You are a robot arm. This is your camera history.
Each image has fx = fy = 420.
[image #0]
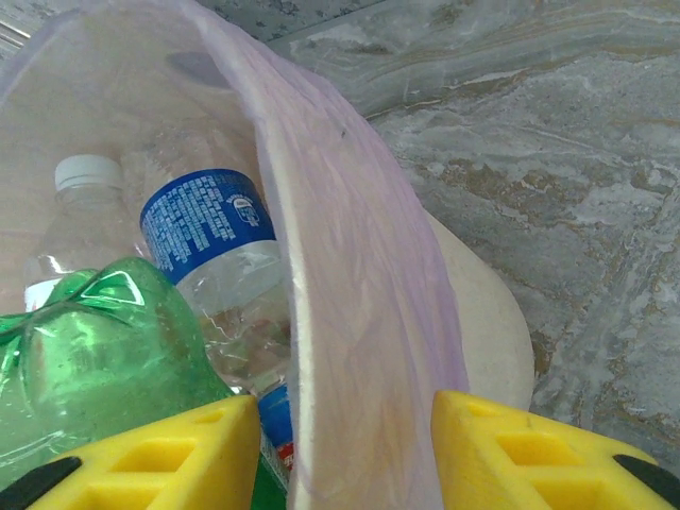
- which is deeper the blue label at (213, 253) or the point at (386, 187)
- The blue label at (213, 253).
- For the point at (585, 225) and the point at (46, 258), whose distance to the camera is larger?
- The point at (585, 225).
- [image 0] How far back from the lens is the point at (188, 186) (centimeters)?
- ~17.6 centimeters.
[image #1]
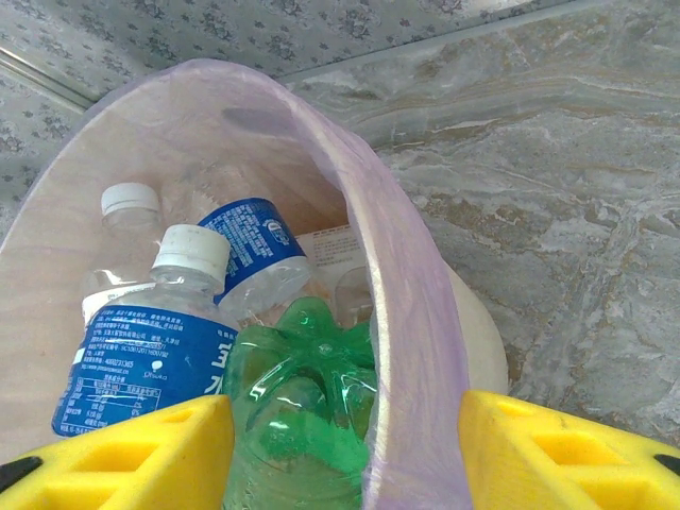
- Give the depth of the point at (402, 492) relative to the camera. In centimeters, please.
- ~10.2 centimeters.
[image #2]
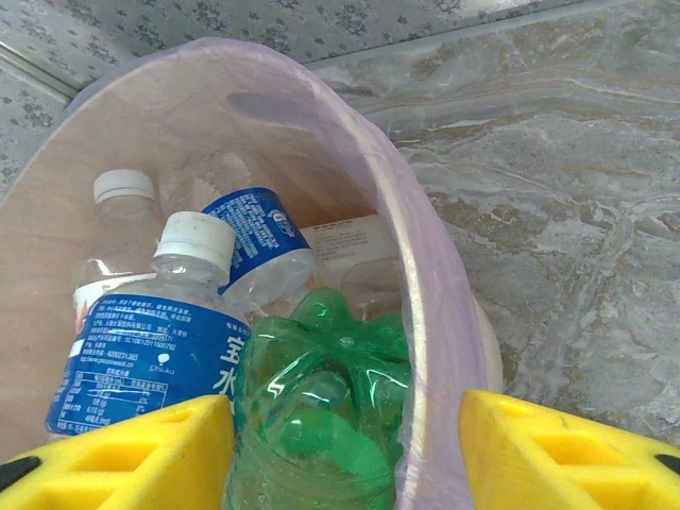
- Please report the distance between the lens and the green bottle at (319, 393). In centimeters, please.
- ~10.8 centimeters.
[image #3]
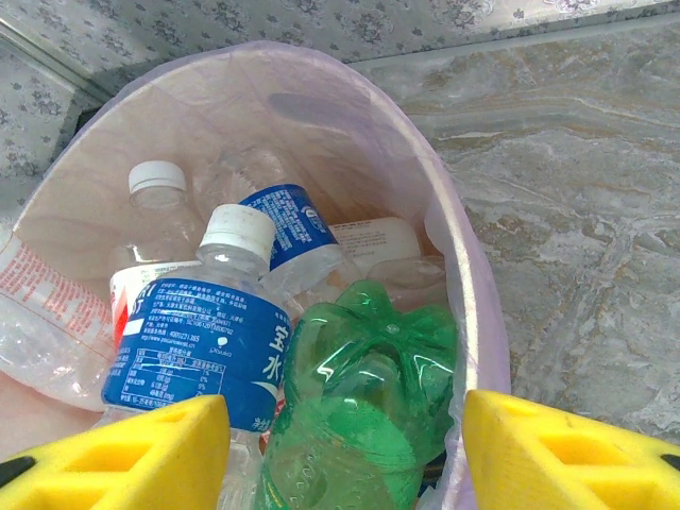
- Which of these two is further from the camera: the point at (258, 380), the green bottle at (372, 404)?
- The point at (258, 380).
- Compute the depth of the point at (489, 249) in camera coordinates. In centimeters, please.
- ~41.0 centimeters.
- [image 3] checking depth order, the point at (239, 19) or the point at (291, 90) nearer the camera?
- The point at (291, 90).
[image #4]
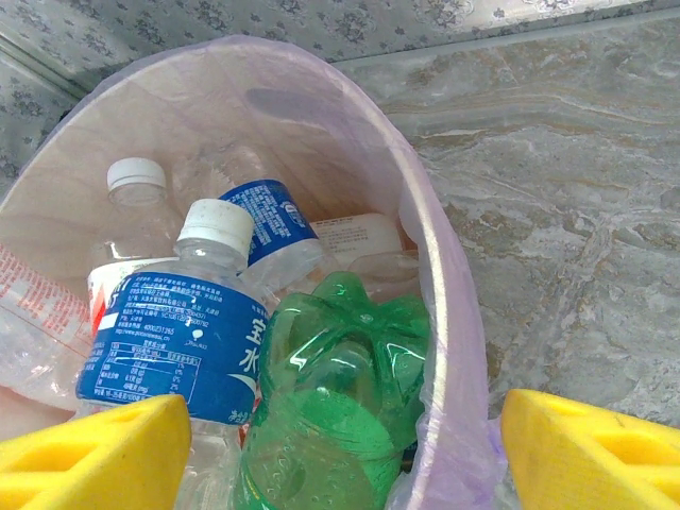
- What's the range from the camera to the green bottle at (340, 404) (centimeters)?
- ~11.9 centimeters.
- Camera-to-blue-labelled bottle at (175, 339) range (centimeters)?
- ~13.9 centimeters.
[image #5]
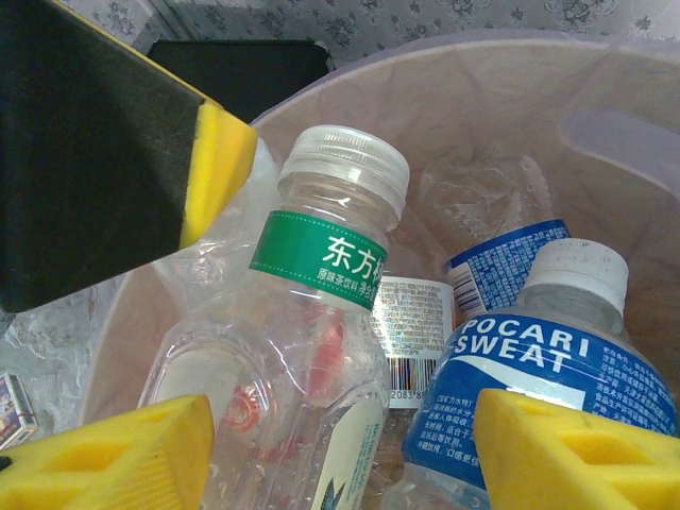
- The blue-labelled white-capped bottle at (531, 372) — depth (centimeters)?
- ~10.2 centimeters.
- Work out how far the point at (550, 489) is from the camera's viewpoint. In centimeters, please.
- ~6.3 centimeters.
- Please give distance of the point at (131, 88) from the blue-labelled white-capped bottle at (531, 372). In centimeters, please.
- ~10.7 centimeters.
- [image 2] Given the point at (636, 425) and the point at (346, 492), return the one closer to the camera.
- The point at (346, 492).
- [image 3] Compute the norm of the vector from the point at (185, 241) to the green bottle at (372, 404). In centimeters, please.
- ~14.4 centimeters.
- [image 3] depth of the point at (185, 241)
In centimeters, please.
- ~21.8 centimeters.
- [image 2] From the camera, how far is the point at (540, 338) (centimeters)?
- ~35.2 centimeters.
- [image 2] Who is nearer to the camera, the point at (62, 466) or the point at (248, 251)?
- The point at (62, 466).
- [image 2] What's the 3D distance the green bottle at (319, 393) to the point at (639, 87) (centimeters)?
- ~41.6 centimeters.
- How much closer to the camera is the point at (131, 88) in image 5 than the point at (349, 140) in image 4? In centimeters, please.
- 11.8 centimeters.
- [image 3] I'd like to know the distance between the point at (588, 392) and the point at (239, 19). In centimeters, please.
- ~57.9 centimeters.
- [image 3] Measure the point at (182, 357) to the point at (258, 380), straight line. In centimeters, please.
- ~2.8 centimeters.
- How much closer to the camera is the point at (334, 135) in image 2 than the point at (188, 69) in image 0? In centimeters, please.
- 3.3 centimeters.
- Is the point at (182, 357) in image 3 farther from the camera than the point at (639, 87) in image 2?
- No.
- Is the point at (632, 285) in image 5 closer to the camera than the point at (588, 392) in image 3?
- Yes.
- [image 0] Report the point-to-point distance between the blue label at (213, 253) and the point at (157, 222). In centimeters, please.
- ~3.2 centimeters.
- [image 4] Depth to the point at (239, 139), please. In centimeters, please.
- ~24.3 centimeters.
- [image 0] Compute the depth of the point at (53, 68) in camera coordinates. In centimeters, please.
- ~17.2 centimeters.
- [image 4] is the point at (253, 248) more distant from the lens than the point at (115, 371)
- Yes.
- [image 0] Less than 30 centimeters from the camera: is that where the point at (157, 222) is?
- Yes.
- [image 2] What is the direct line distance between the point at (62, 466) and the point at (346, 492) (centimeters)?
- ~7.3 centimeters.
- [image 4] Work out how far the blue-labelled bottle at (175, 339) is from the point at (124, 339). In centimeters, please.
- ~1.7 centimeters.
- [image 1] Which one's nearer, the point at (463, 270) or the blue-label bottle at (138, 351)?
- The blue-label bottle at (138, 351).
